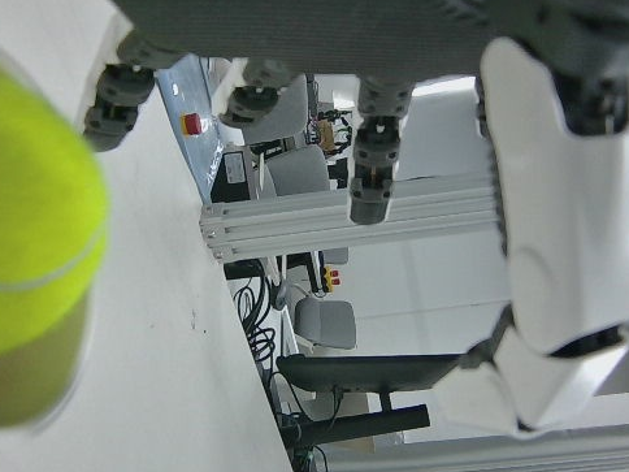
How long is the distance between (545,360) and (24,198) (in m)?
0.128

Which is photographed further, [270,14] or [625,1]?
[270,14]

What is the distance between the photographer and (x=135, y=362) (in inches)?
16.81

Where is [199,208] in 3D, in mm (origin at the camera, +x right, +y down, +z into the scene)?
(-121, -29, 634)

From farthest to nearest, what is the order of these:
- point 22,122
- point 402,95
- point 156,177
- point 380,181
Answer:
point 156,177 > point 380,181 > point 402,95 > point 22,122

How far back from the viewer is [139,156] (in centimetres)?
47.9

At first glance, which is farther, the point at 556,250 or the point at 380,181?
the point at 380,181

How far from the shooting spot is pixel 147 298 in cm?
46.2

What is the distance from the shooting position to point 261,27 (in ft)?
0.295

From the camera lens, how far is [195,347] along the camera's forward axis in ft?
1.862

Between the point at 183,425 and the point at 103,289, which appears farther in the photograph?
the point at 183,425

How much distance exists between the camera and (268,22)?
0.089m

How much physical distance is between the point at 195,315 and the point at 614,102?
0.535 metres

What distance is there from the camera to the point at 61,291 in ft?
0.556

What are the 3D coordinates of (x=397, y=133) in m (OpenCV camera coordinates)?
(0.028, -0.035, 0.206)

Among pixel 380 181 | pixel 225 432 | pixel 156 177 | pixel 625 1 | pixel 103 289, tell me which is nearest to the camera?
pixel 625 1

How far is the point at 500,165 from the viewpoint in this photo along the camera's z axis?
8.1 centimetres

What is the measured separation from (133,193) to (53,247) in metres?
0.310

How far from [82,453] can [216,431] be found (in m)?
0.276

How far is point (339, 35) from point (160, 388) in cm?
42.6

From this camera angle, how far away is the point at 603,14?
64mm

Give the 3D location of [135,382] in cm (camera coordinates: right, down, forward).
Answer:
(-12.5, 10.3, 42.3)

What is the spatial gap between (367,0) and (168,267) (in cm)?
45.8
